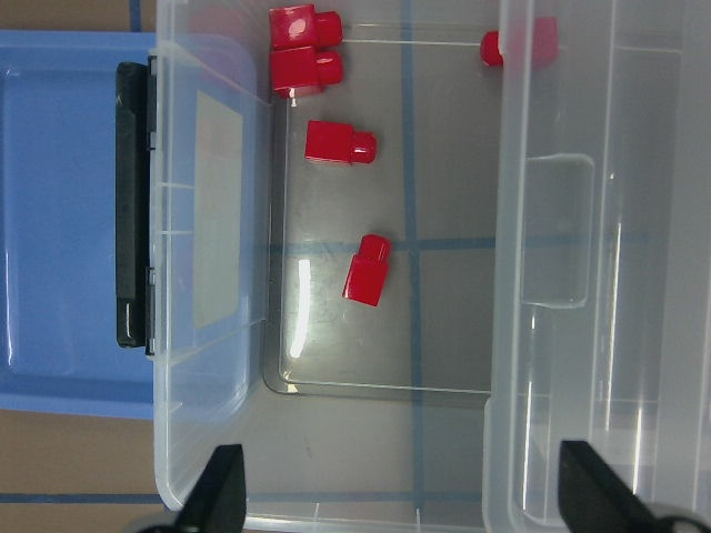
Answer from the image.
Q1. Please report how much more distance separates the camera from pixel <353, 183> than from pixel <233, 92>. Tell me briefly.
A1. 7.9 cm.

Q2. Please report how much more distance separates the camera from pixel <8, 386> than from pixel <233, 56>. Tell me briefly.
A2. 11.1 cm.

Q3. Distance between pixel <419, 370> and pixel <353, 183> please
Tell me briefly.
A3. Somewhere around 17.9 cm.

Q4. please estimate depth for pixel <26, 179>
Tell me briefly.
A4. It's 48.0 cm away.

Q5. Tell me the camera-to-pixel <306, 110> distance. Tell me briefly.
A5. Pixel <306, 110> sits about 44.4 cm away.

